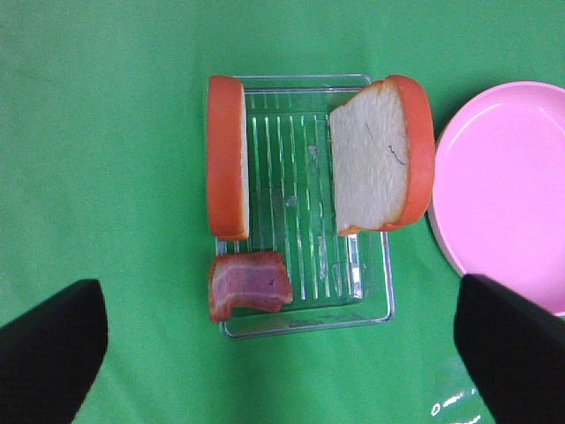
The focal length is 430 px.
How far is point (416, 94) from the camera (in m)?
0.267
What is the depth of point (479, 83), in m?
0.424
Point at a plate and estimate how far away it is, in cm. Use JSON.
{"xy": [497, 209], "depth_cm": 40.8}
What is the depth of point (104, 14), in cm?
36.9
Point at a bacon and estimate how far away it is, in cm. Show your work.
Location: (245, 280)
Opposite edges: (247, 253), (251, 306)
Apparent size = sqrt((251 - 247)**2 + (306 - 253)**2) = 53 px
True size ~ 4.4 cm
Distance = focal length * true size / apparent size = 430 * 4.4 / 53 = 35.7 cm
